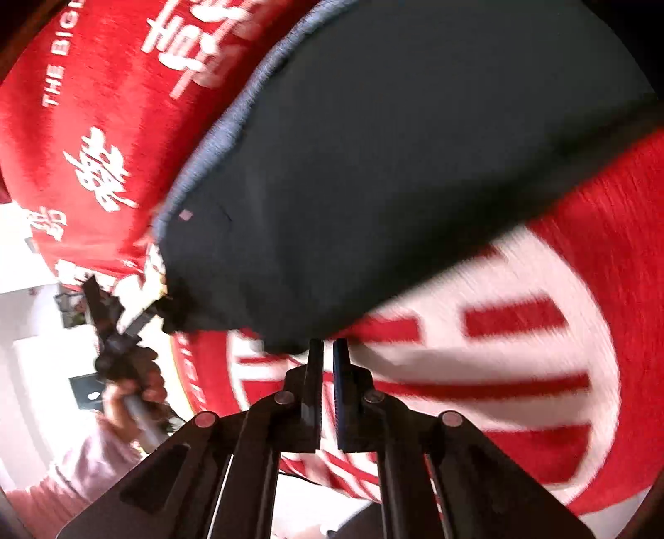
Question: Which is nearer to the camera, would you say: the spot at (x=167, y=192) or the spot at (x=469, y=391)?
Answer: the spot at (x=469, y=391)

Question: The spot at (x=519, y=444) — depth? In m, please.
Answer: 0.072 meters

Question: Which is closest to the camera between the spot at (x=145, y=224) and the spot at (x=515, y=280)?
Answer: the spot at (x=515, y=280)

